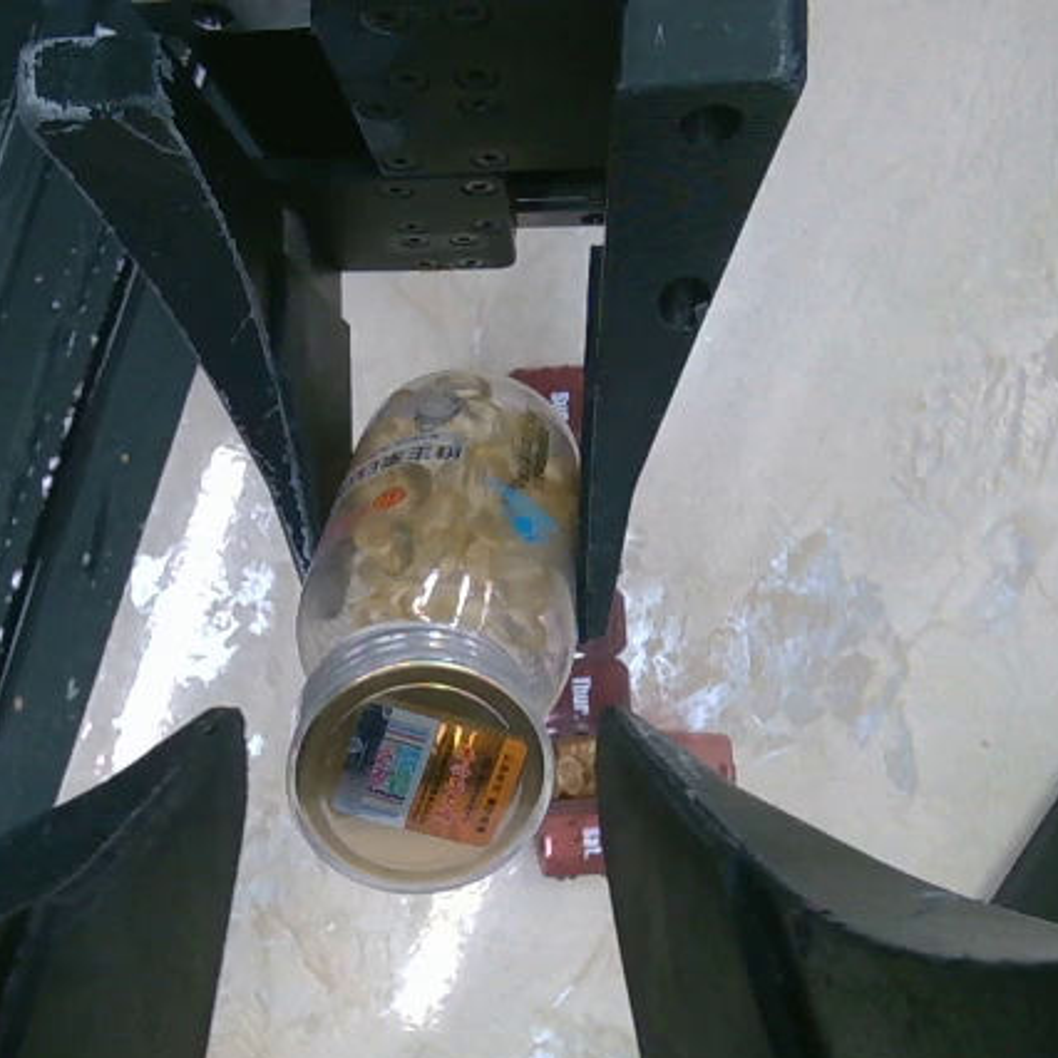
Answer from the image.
The true width of the bottle at column 440, row 584 is 1.9 inches.
